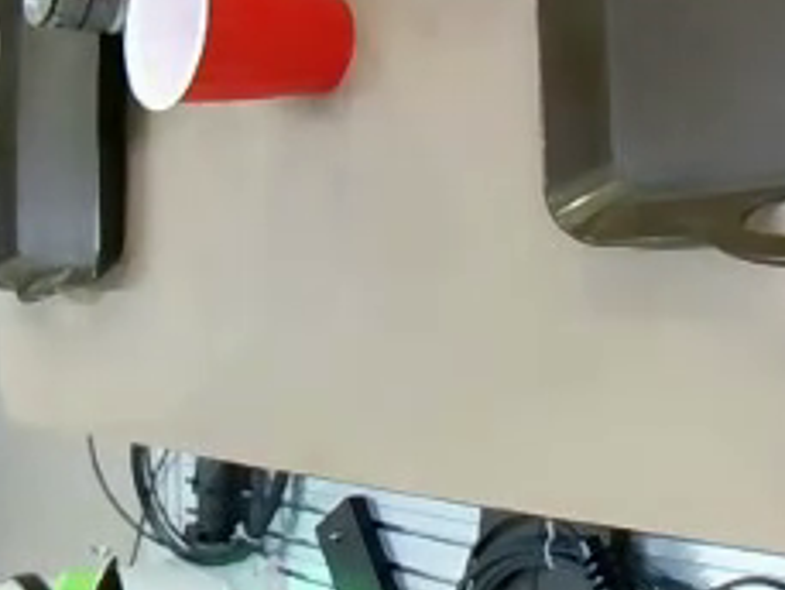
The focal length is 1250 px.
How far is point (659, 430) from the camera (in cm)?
52.8
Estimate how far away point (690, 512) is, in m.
0.51
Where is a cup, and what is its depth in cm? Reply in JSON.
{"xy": [221, 25], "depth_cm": 64.0}
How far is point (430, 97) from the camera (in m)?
0.66
